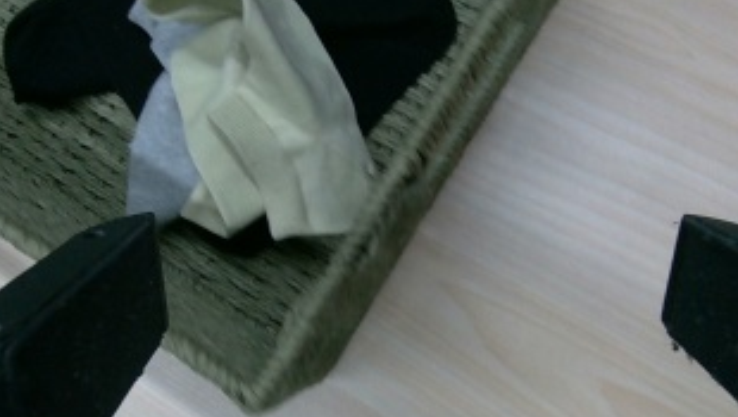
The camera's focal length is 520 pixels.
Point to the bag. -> Bag not visible.
Find a cream sock. Give the pixel, then the depth in cm. -> [263, 137], 23.8 cm
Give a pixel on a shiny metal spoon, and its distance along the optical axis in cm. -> Not in the image.
Any grey sock in view? (Y/N) -> Y.
Distance between pixel [253, 148] and pixel [60, 60] please
(Unit: cm) -> Approximately 14.3 cm.
Estimate depth: pixel [477, 215]. (Unit: cm) -> Approximately 26.2 cm.
